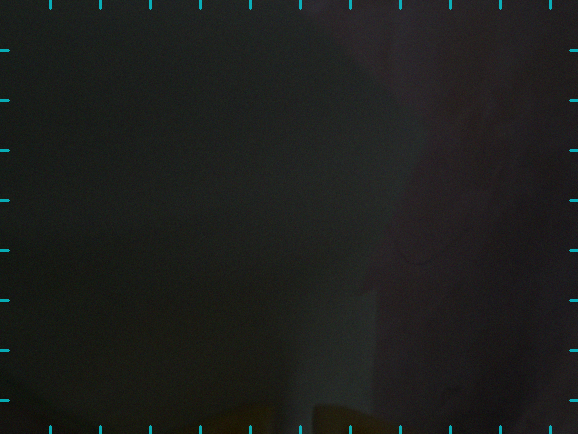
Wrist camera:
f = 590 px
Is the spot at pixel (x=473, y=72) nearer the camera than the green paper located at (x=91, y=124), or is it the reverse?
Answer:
The green paper located at (x=91, y=124).
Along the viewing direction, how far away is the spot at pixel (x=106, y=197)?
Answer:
0.067 meters.
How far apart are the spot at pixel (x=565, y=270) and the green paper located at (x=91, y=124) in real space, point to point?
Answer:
0.172 meters.
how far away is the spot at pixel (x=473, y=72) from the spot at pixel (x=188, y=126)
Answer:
0.070 meters.
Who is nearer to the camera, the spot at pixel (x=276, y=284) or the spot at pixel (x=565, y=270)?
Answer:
The spot at pixel (x=276, y=284).
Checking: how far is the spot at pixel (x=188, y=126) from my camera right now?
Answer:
0.073 meters.
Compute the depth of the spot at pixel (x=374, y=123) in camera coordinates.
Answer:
0.100 meters.
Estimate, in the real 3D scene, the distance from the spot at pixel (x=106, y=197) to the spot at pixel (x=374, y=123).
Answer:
0.050 meters.
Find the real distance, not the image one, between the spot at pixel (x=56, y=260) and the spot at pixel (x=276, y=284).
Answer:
0.037 meters.
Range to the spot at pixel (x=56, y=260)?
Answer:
0.064 meters.
